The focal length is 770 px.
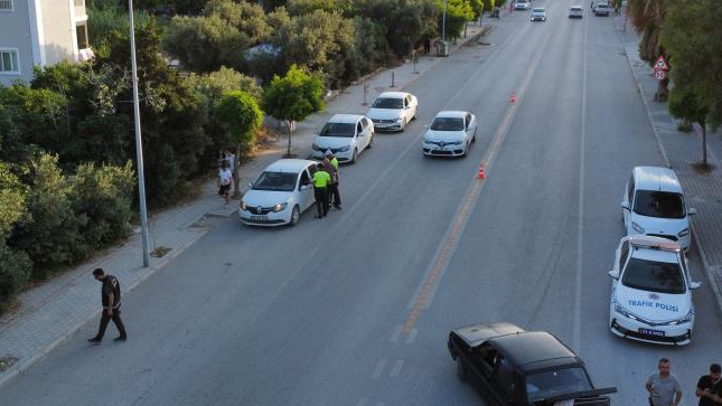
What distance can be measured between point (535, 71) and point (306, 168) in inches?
1120

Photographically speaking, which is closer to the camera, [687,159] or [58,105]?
[58,105]

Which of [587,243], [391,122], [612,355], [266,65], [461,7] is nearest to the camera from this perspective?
[612,355]

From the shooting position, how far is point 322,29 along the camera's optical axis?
38234 millimetres

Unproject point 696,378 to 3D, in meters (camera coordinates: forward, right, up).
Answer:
(12.40, 5.45, -2.85)

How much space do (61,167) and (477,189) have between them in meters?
11.5

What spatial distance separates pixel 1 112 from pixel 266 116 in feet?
43.6

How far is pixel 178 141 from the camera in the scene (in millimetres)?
22408

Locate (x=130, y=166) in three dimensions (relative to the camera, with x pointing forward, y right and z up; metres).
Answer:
(19.37, -5.66, 0.92)

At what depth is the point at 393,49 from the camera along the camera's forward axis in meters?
51.8

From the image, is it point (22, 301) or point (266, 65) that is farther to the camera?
point (266, 65)

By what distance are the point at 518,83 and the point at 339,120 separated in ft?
57.6

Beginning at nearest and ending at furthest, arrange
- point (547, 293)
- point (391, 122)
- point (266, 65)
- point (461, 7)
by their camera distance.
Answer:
point (547, 293) → point (391, 122) → point (266, 65) → point (461, 7)

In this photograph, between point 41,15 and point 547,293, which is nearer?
point 547,293

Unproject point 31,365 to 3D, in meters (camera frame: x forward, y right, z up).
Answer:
(13.40, -5.49, -2.70)

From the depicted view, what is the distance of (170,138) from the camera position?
2223cm

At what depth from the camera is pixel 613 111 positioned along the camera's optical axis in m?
34.2

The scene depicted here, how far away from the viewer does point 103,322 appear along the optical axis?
1378cm

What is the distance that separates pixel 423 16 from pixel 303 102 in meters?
26.6

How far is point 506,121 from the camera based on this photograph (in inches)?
1277

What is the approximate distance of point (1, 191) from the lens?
645 inches

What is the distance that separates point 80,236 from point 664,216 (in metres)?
13.2

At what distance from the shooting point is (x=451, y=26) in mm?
55344
